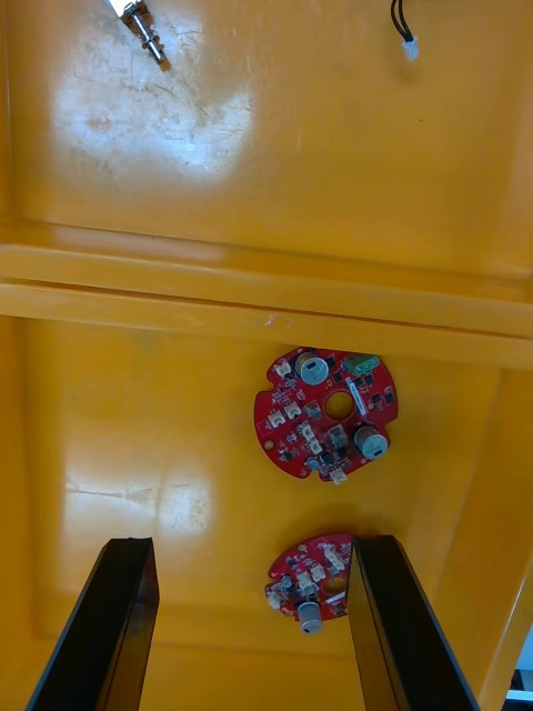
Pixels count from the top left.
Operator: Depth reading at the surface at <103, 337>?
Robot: approximately 26.4 centimeters
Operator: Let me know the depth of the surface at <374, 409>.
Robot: approximately 27.5 centimeters
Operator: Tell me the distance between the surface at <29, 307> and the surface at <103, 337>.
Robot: approximately 7.2 centimeters
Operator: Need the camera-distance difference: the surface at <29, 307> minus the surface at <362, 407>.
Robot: approximately -8.0 centimeters
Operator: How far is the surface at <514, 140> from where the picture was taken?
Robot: approximately 23.5 centimeters
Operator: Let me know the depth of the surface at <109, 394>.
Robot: approximately 27.5 centimeters
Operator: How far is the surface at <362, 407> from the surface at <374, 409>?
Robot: approximately 0.8 centimeters
